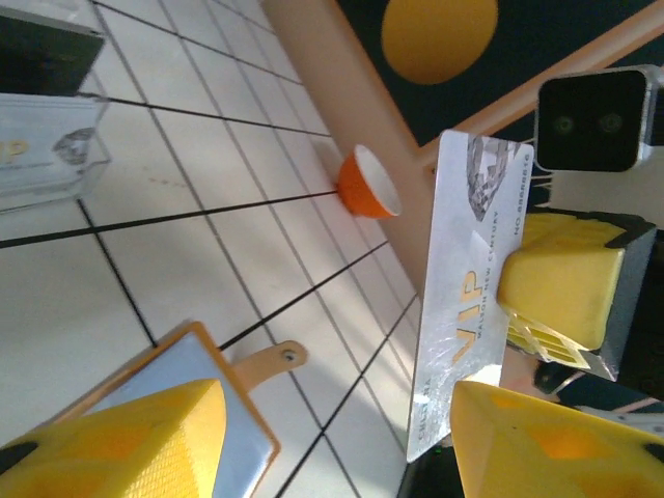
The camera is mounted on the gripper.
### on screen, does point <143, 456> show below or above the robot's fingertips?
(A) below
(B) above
A

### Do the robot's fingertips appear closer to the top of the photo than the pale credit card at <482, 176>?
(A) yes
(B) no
B

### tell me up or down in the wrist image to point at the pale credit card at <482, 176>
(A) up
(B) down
A

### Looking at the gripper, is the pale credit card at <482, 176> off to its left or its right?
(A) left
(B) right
B

